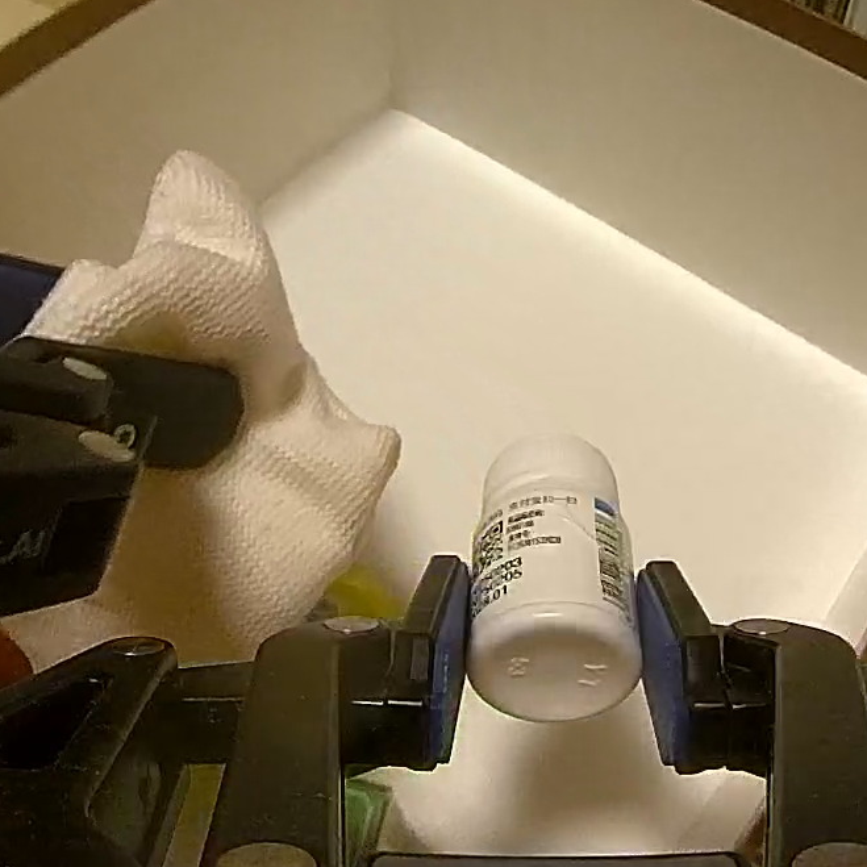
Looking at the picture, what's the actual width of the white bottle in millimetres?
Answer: About 20 mm
